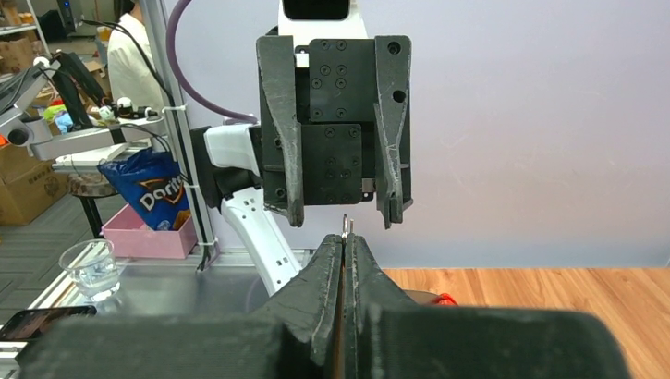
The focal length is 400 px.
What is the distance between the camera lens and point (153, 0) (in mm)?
639

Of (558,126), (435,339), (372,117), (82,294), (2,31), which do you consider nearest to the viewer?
(435,339)

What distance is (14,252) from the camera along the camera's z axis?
7.483ft

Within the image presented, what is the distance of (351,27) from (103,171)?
26.19 inches

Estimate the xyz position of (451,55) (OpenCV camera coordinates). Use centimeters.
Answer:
(19.5, -22.5, 66.3)

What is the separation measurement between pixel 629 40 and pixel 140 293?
980 mm

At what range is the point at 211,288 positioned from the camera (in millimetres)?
777

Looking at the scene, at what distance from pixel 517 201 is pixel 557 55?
0.280 meters

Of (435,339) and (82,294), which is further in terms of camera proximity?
(82,294)

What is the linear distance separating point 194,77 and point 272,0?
0.633 ft

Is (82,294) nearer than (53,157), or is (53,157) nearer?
(53,157)

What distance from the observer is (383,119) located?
0.205 meters

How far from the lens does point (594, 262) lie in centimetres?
84.2

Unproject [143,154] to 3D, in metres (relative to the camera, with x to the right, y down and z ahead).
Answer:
(-0.372, -0.067, 0.780)

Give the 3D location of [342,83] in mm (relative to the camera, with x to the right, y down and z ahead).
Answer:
(5, -63, 240)

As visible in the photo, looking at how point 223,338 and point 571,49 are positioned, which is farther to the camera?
point 571,49

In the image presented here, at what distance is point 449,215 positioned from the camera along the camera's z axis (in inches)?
31.80

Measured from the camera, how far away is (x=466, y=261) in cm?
85.8

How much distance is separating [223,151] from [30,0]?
203.89 inches

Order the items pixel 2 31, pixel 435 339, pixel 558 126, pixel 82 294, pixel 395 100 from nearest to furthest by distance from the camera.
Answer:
1. pixel 435 339
2. pixel 395 100
3. pixel 558 126
4. pixel 82 294
5. pixel 2 31

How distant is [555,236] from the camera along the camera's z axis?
2.682 feet

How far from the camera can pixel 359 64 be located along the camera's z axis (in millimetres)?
239

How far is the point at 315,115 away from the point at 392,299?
6.76 inches
